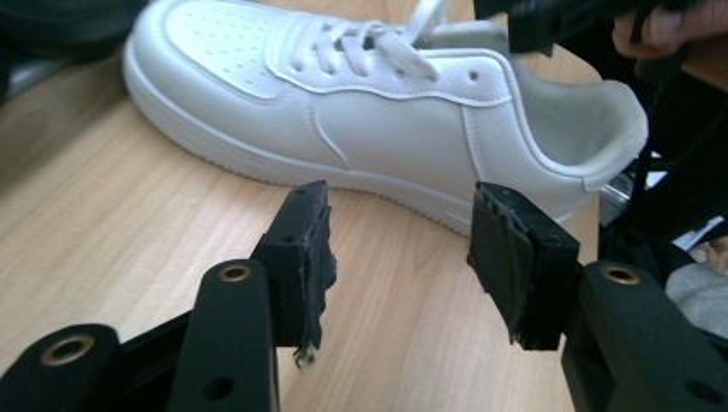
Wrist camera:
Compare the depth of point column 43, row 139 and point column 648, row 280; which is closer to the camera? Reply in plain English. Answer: Measured from the camera, the closer of point column 43, row 139 and point column 648, row 280 is point column 648, row 280.
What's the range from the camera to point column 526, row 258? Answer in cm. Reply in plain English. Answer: The range from the camera to point column 526, row 258 is 7.8 cm.
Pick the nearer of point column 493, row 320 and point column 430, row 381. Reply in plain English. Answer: Between point column 430, row 381 and point column 493, row 320, the nearer to the camera turns out to be point column 430, row 381.
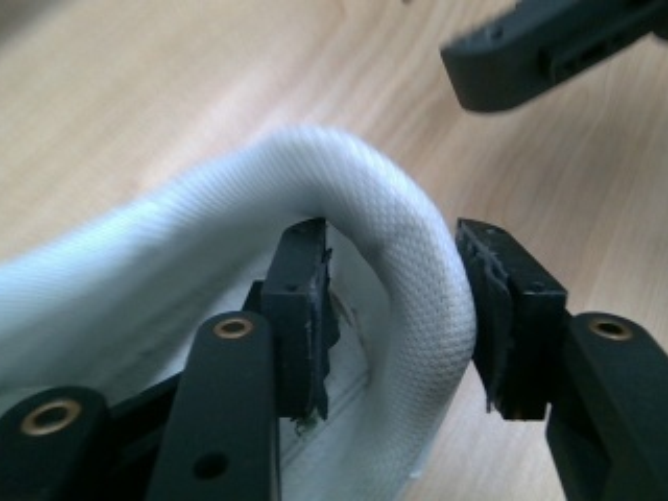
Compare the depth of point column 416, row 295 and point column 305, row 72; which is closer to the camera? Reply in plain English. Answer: Measured from the camera, the closer of point column 416, row 295 and point column 305, row 72 is point column 416, row 295.
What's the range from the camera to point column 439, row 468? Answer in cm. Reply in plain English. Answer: The range from the camera to point column 439, row 468 is 15.8 cm.
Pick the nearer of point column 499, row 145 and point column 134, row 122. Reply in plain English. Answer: Between point column 134, row 122 and point column 499, row 145, the nearer to the camera turns out to be point column 134, row 122.
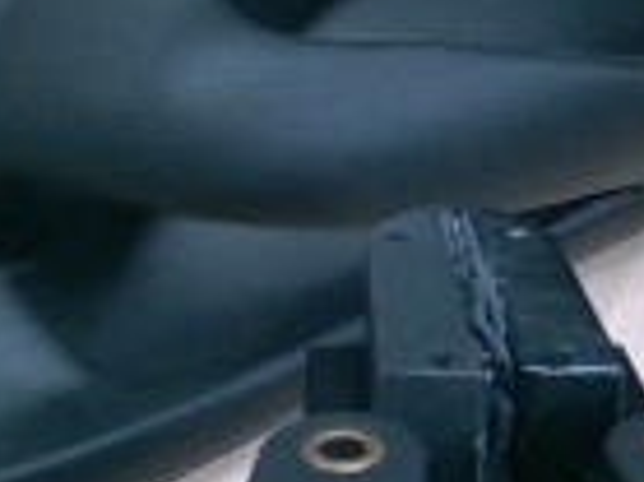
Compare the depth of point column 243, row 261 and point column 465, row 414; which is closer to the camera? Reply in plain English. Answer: Measured from the camera, the closer of point column 243, row 261 and point column 465, row 414 is point column 465, row 414.
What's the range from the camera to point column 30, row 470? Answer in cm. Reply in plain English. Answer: The range from the camera to point column 30, row 470 is 14.1 cm.
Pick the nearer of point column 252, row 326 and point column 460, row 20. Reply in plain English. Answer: Between point column 460, row 20 and point column 252, row 326, the nearer to the camera turns out to be point column 252, row 326.
